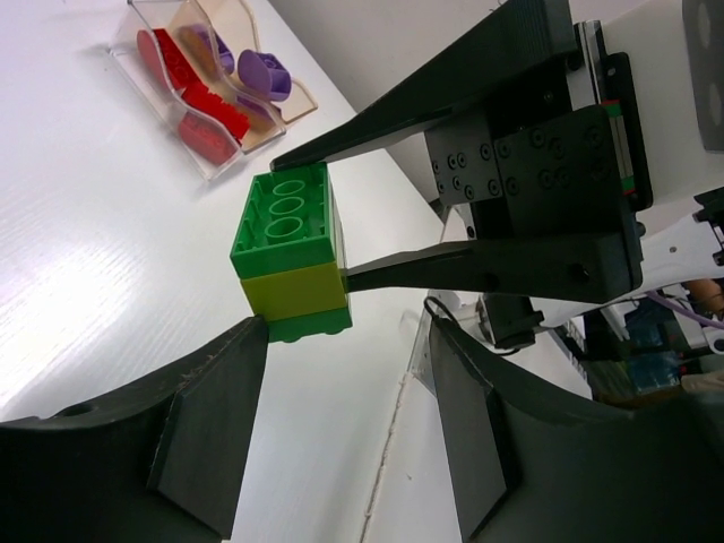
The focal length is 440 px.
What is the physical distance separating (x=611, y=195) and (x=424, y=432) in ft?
1.55

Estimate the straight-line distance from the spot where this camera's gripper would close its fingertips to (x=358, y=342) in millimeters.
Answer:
387

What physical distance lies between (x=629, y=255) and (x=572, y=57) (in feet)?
0.21

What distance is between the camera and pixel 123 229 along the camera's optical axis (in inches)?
14.49

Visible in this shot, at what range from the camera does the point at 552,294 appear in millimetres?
152

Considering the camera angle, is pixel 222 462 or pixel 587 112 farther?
pixel 587 112

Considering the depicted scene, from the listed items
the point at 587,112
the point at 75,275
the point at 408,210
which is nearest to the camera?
the point at 587,112

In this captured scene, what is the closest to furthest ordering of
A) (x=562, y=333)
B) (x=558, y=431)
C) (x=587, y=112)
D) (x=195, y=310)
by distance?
1. (x=558, y=431)
2. (x=587, y=112)
3. (x=195, y=310)
4. (x=562, y=333)

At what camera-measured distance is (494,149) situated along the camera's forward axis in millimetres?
177

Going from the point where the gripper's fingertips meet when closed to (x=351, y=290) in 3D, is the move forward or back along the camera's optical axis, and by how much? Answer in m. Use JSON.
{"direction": "forward", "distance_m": 0.036}

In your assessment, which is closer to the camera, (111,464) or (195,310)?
(111,464)

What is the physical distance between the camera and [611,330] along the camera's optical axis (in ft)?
5.08

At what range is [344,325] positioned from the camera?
0.510 ft

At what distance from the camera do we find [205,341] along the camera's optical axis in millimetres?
386

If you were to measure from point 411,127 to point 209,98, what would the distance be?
0.33 m

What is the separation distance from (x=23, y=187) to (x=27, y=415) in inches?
6.47

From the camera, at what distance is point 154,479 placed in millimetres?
73

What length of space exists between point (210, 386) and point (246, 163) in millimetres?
441

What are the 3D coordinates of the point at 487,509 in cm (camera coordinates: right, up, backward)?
(2.3, -4.6, -8.5)

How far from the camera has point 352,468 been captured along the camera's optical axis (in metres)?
0.46

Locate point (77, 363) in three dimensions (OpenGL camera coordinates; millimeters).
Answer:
(-202, -64, -308)

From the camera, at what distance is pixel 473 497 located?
9.6 centimetres

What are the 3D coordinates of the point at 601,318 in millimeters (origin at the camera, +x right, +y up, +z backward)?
(820, -162, -1538)

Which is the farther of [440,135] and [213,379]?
[440,135]

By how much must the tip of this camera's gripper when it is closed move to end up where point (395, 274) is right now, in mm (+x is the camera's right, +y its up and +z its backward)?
(18, 18, -30)

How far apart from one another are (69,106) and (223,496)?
15.43 inches

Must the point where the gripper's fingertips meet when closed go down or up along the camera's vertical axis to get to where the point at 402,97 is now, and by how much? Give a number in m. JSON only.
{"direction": "up", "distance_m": 0.082}
